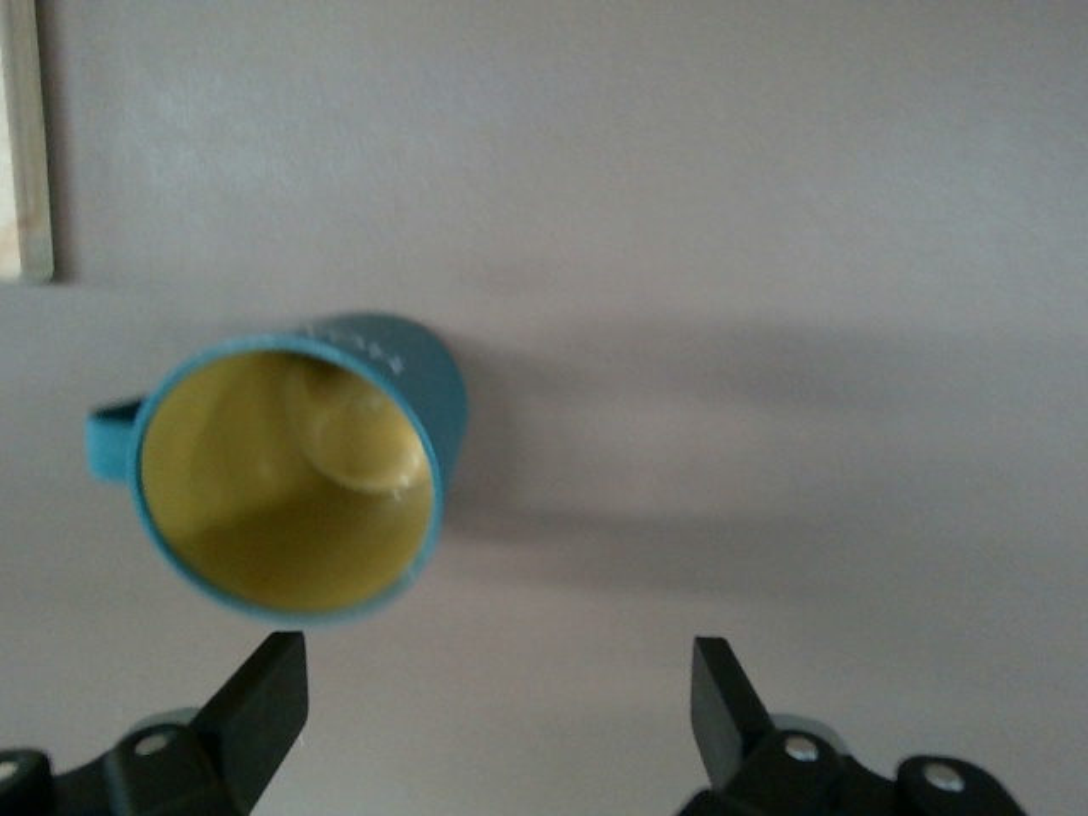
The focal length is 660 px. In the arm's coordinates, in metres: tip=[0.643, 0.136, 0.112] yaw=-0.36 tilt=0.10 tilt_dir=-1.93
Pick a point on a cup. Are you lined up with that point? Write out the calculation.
Cup: pixel (289, 483)
Spot straight below the gripper: (519, 493)
Offset right in the picture ≈ -0.087 m
Offset up in the picture ≈ 0.013 m
Picture right, in the arm's axes = (cos(yaw), sin(yaw)) = (cos(-0.36), sin(-0.36)) = (0.936, -0.352)
Picture up, in the arm's axes = (-sin(yaw), cos(yaw)) = (0.352, 0.936)
Move = offset right × picture right + offset up × picture up = -0.087 × (0.936, -0.352) + 0.013 × (0.352, 0.936) = (-0.077, 0.043) m
Goal = tip + move = (0.643, 0.136) + (-0.077, 0.043) = (0.566, 0.179) m
Length of the move = √((-0.077)² + 0.043²) = 0.088 m
Lined up (within 0.02 m)? 0.088 ≥ 0.02, so no
